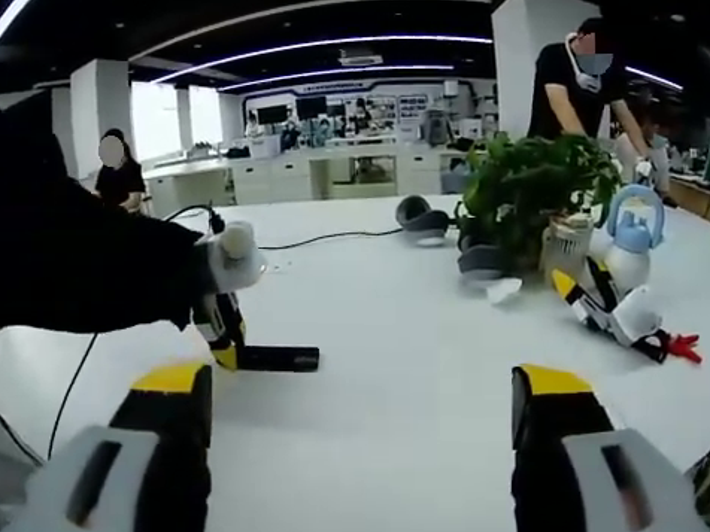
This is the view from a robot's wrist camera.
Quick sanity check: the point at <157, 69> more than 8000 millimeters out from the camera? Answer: no
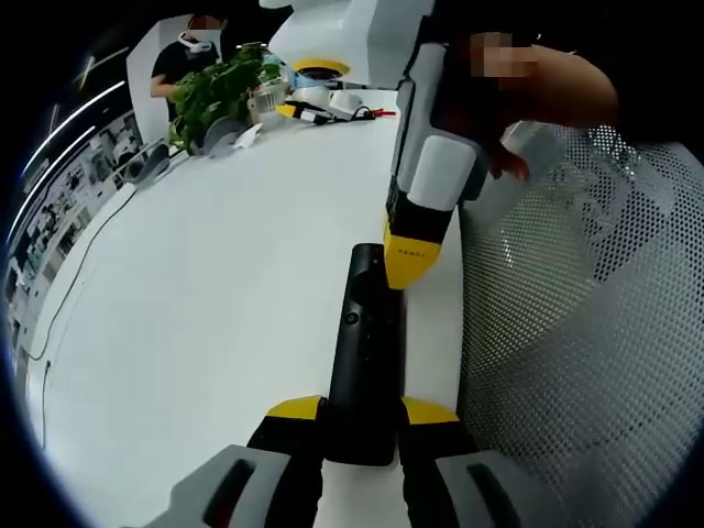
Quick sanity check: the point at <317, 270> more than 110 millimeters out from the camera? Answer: yes
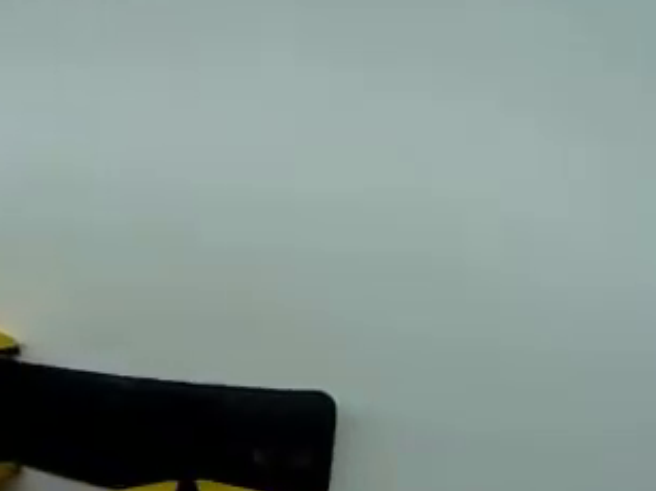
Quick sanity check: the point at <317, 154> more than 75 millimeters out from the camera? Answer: yes
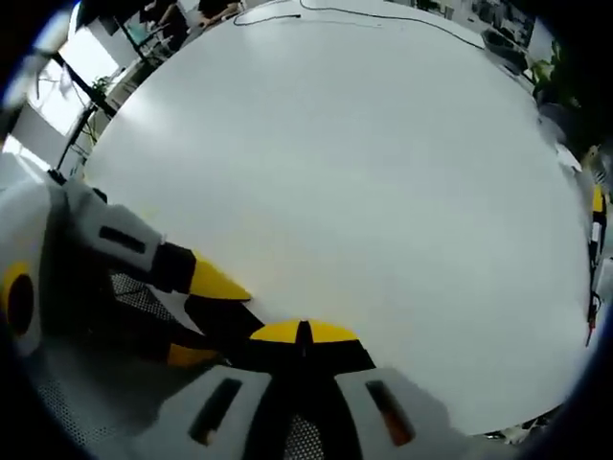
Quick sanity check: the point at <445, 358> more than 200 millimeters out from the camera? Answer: no
